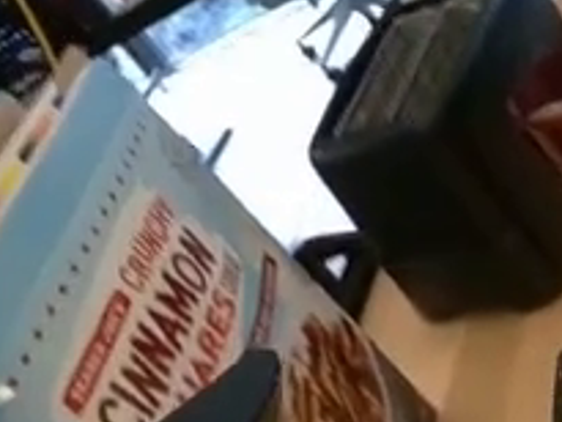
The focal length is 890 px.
pixel [193, 67] depth - 4078 mm
pixel [349, 110] depth from viewpoint - 594 mm
far object pixel [176, 100] vs pixel [53, 258] - pixel [176, 100]
pixel [407, 234] depth value - 574 mm
pixel [349, 110] to pixel [176, 100] dist - 3524 mm
